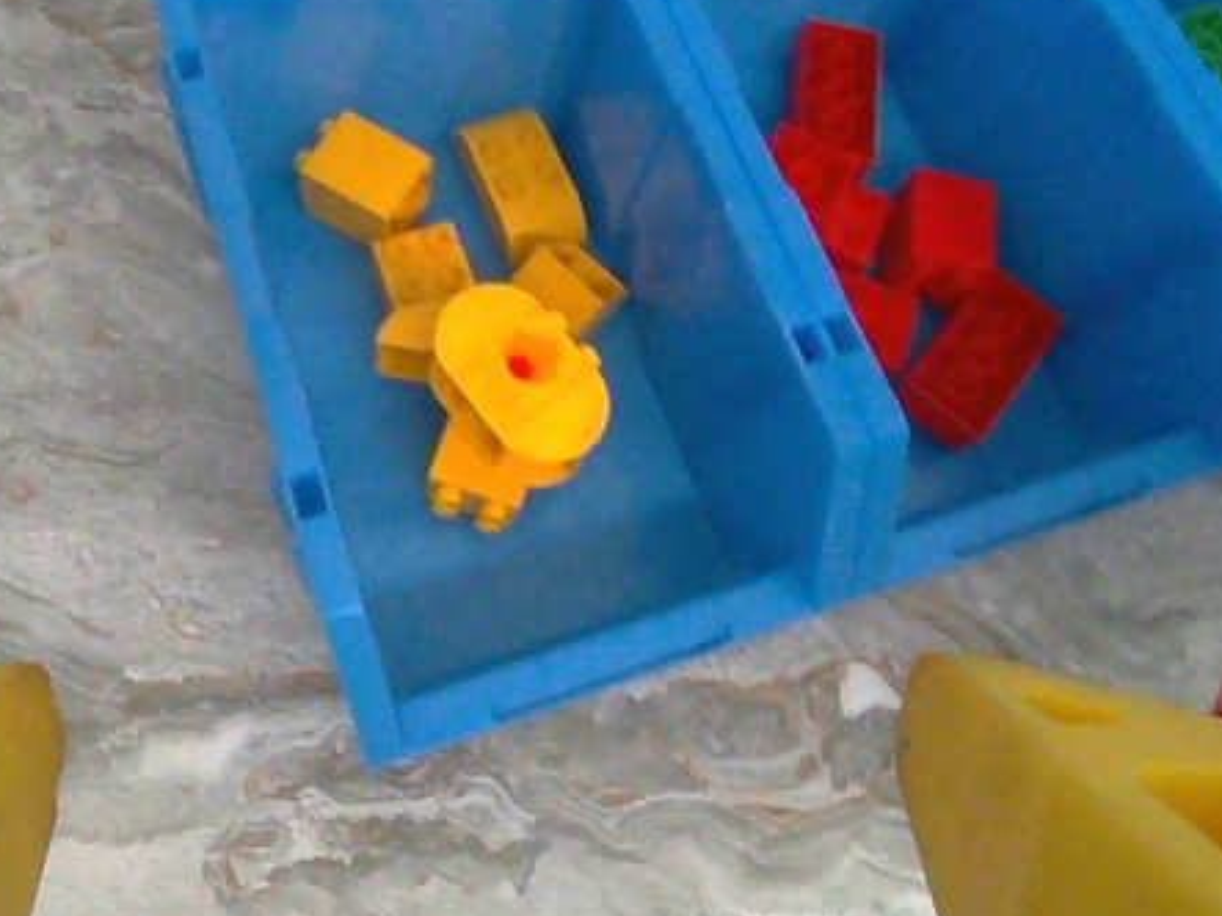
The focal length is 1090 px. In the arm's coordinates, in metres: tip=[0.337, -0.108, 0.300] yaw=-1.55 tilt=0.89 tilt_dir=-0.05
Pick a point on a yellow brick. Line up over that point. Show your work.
Yellow brick: pixel (365, 175)
Where the gripper would land: (404, 799)
Gap right in the image ≈ -0.021 m
Gap up in the image ≈ 0.207 m
Image right, in the arm's axes = (cos(yaw), sin(yaw)) = (cos(-1.55), sin(-1.55)) = (0.021, -1.000)
Image up, in the arm's axes = (-sin(yaw), cos(yaw)) = (1.000, 0.021)
Move = gap right * image right + gap up * image up = -0.021 * (0.021, -1.000) + 0.207 * (1.000, 0.021) = (0.207, 0.025) m
Target = tip + move = (0.337, -0.108) + (0.207, 0.025) = (0.544, -0.083) m
Distance to move = sqrt(0.207^2 + 0.025^2) = 0.209 m
Lined up already (within 0.02 m)? 0.209 >= 0.02, so no
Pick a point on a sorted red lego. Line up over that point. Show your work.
Sorted red lego: pixel (994, 337)
Where the gripper would land: (404, 799)
Gap right in the image ≈ 0.215 m
Gap up in the image ≈ 0.158 m
Image right, in the arm's axes = (cos(yaw), sin(yaw)) = (cos(-1.55), sin(-1.55)) = (0.021, -1.000)
Image up, in the arm's axes = (-sin(yaw), cos(yaw)) = (1.000, 0.021)
Move = gap right * image right + gap up * image up = 0.215 * (0.021, -1.000) + 0.158 * (1.000, 0.021) = (0.163, -0.212) m
Target = tip + move = (0.337, -0.108) + (0.163, -0.212) = (0.500, -0.320) m
Distance to move = sqrt(0.163^2 + (-0.212)^2) = 0.267 m
Lined up already (within 0.02 m)? 0.267 >= 0.02, so no
